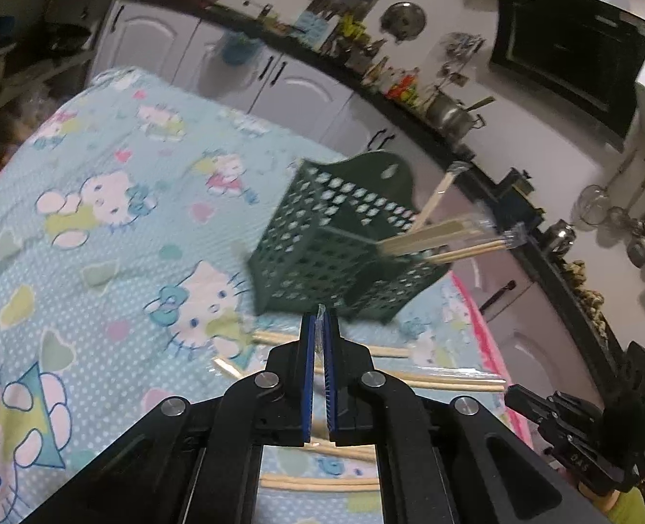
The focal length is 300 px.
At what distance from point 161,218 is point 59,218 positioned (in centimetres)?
10.7

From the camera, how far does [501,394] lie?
39.4 cm

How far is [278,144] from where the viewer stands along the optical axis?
553 millimetres

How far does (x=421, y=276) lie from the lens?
11.85 inches

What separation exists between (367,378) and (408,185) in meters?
0.259

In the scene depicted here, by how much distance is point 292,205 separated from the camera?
24.2 cm

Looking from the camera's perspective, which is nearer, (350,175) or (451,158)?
(350,175)

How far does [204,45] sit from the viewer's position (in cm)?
95.5

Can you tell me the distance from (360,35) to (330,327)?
6.452 feet

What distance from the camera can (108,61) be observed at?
2.714 ft

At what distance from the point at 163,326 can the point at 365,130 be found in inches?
47.58

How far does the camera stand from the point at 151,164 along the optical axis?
0.305 metres

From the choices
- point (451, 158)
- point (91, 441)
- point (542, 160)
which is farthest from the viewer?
point (542, 160)

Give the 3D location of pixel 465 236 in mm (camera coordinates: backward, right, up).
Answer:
(-195, 102, 17)

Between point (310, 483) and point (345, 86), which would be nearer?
point (310, 483)

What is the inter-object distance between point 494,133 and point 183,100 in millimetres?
1413

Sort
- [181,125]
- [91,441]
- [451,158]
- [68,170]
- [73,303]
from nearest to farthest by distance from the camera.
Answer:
[91,441] < [73,303] < [68,170] < [181,125] < [451,158]

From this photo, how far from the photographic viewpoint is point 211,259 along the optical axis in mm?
270

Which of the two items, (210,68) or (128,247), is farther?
(210,68)

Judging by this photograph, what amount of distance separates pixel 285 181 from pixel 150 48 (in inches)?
44.04

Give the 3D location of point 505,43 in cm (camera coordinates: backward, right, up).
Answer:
(-100.9, 96.5, 111.8)

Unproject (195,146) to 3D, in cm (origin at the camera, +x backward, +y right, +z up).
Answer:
(-38.6, -18.6, 16.9)

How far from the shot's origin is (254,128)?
1.816 ft
